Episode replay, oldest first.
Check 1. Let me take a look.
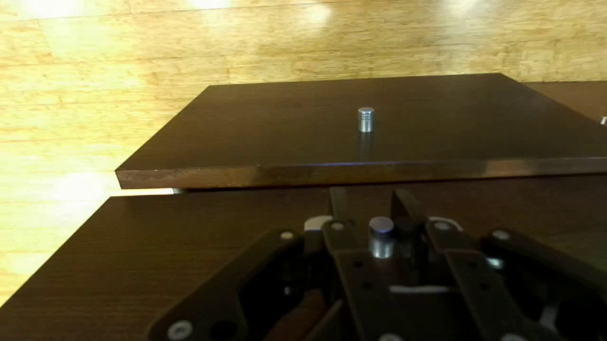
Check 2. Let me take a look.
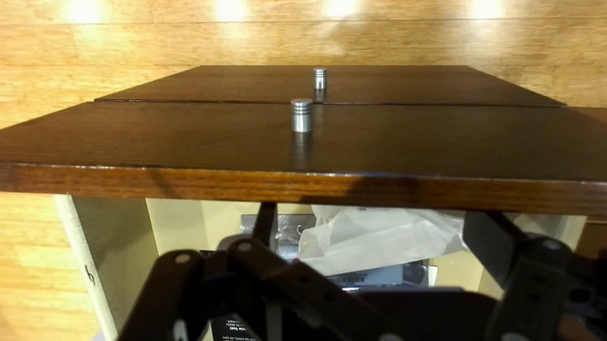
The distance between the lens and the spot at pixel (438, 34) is 110.8 centimetres.
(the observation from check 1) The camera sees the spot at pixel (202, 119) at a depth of 31.7 centimetres.
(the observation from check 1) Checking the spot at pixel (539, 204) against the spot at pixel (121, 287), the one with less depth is the spot at pixel (121, 287).
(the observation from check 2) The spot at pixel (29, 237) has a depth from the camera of 164.7 centimetres.
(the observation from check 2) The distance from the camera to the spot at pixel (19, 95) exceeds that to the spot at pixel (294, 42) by 17.8 centimetres.
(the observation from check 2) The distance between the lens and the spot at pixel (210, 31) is 117.4 centimetres.
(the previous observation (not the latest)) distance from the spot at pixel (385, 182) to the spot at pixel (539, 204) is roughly 8.7 centimetres
